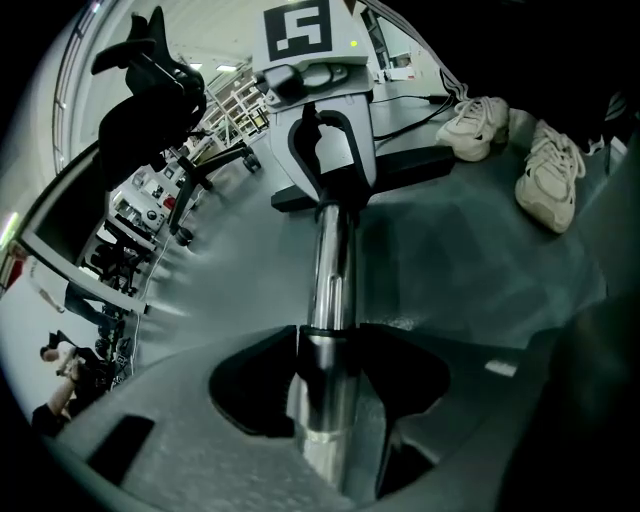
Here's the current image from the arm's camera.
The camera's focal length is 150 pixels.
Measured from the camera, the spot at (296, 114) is 144 mm away.
